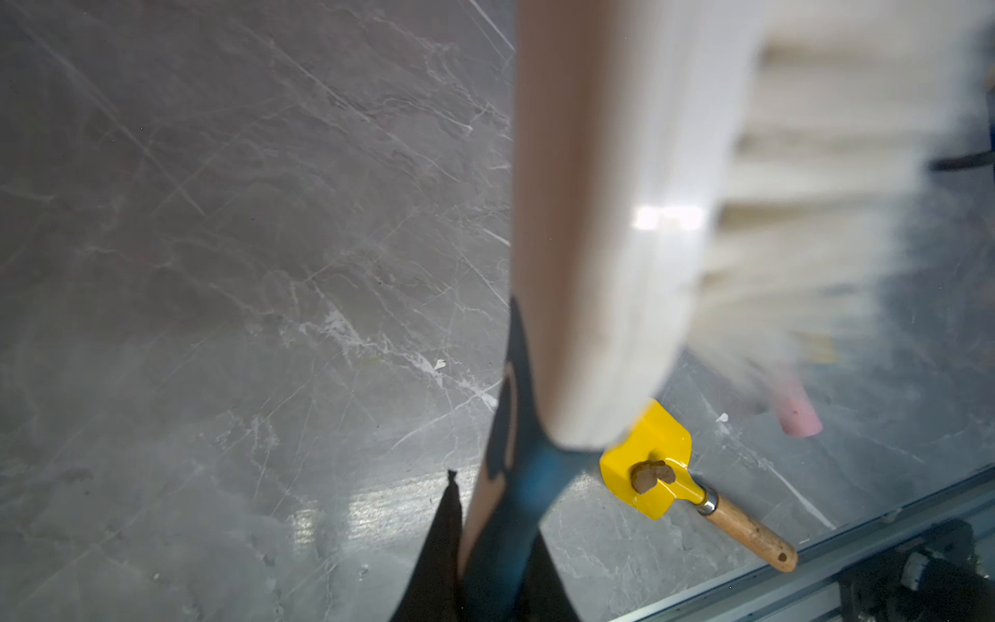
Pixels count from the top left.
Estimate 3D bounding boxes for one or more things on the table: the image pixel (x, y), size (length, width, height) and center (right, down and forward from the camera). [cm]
1. yellow shovel: [648, 471]; [17.6, 6.6, 3.1]; [15.5, 13.7, 27.6] cm

